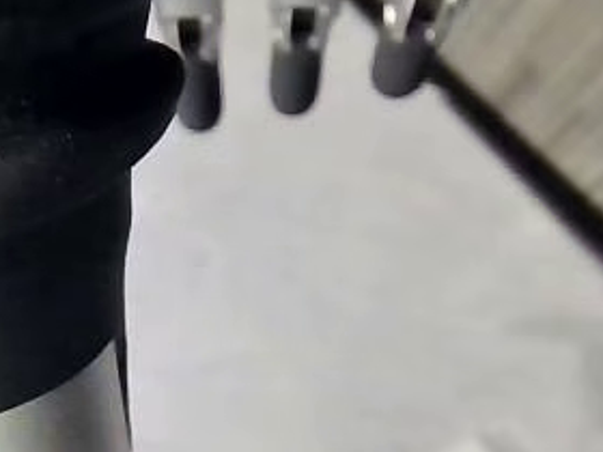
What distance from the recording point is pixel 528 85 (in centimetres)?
79.0

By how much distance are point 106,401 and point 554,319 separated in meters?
0.70

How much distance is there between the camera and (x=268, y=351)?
1.842 ft

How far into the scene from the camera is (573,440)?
0.63m

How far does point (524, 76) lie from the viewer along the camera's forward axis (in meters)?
0.79

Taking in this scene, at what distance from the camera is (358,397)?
1.876ft

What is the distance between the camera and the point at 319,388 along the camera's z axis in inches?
22.11

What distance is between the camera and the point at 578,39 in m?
0.73

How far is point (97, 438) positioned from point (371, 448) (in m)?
0.51

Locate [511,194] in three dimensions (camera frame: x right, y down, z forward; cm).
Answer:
(25.0, -3.9, 80.5)

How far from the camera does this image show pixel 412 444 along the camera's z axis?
0.57 meters

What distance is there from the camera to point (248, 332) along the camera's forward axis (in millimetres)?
565

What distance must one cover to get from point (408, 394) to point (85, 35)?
22.56 inches

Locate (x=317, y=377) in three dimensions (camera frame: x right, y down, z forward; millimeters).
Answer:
(13, 128, 566)

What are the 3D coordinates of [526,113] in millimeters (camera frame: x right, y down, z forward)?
(270, -138, 807)

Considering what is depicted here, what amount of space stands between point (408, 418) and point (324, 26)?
465mm

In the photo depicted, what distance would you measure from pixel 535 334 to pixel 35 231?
2.265 feet
